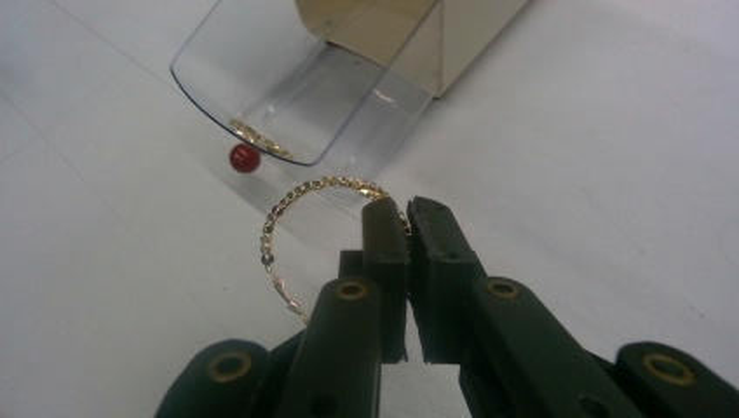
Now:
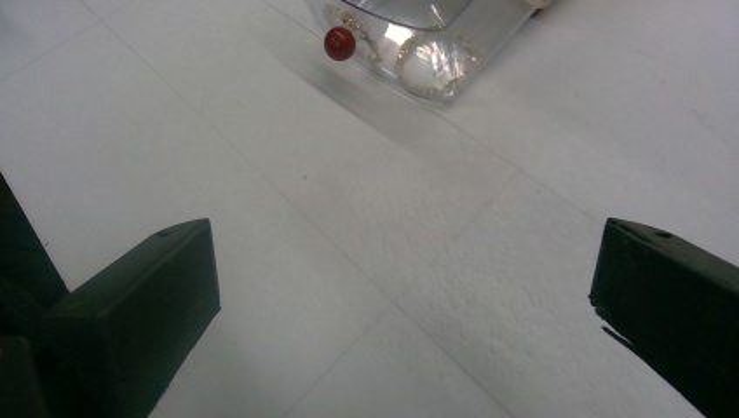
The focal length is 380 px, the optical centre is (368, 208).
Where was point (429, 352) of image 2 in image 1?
out of view
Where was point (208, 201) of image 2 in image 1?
[136, 323]
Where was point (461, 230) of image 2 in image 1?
hidden
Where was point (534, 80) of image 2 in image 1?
[436, 167]
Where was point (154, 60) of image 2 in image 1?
[88, 172]
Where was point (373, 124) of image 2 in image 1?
[287, 227]
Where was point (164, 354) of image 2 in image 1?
on the gripper
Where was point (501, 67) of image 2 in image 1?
[406, 155]
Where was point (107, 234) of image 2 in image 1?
[42, 362]
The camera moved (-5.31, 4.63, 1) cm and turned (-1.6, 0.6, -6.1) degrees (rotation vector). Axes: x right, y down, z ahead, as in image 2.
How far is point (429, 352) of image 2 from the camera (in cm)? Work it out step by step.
Same point in image 1: out of view, so can't triangulate
Depth by eye ≈ 15.7 cm
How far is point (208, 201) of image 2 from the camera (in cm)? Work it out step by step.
Same point in image 1: (136, 323)
Lens distortion: small
Corrected for the turn = (136, 323) rotated by (1.6, -0.6, 6.1) degrees = (122, 287)
Parallax in x = 122 - 208 = -86 px
Pixels from centre = 122 - 368 = -246 px
Depth = (focal length · move right - pixels from centre · move ahead) / parallax = (380 · (-5.31) - (-246) · 1) / (-86) = (-2017.8 - (-246)) / (-86) = -1771.8 / (-86) = 20.6 cm
